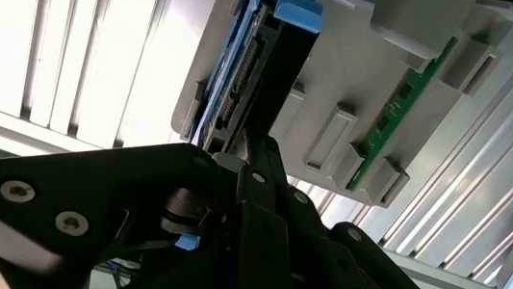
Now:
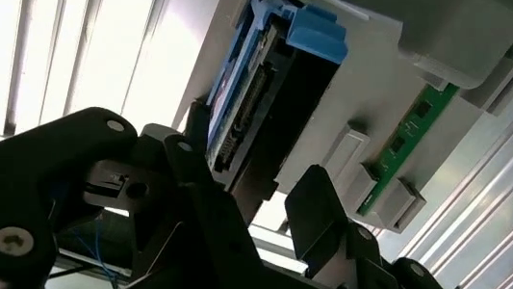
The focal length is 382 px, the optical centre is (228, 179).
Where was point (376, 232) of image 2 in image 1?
[366, 209]
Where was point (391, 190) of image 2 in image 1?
[378, 167]
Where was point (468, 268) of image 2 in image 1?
[452, 244]
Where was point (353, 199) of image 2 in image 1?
[343, 176]
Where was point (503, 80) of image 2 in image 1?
[477, 63]
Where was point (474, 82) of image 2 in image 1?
[432, 53]
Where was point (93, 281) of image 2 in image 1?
[99, 275]
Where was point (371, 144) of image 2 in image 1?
[360, 124]
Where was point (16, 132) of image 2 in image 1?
[32, 114]
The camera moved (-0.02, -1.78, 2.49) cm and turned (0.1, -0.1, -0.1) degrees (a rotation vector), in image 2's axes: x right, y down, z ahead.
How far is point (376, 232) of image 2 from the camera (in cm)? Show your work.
Same point in image 1: (366, 209)
Lens distortion: small
With the camera's turn undone = (366, 209) rotated by (-0.1, 0.1, 0.1) degrees = (367, 210)
Parallax in y = 210 − 232 = -22 px
Pixels from centre = 210 − 179 = 31 px
Depth = (focal length × move down − pixels from centre × move ahead) ÷ parallax = (382 × (-1.78) − 31 × 2.49) ÷ (-22) = (-679.96 − 77.19) ÷ (-22) = -757.15 ÷ (-22) = 34.4 cm
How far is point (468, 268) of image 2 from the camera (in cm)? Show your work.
Same point in image 1: (452, 244)
Lens distortion: small
With the camera's turn undone = (452, 244) rotated by (-0.1, 0.1, 0.1) degrees = (453, 245)
Parallax in y = 245 − 268 = -23 px
Pixels from centre = 245 − 179 = 66 px
Depth = (focal length × move down − pixels from centre × move ahead) ÷ parallax = (382 × (-1.78) − 66 × 2.49) ÷ (-23) = (-679.96 − 164.34) ÷ (-23) = -844.3 ÷ (-23) = 36.7 cm
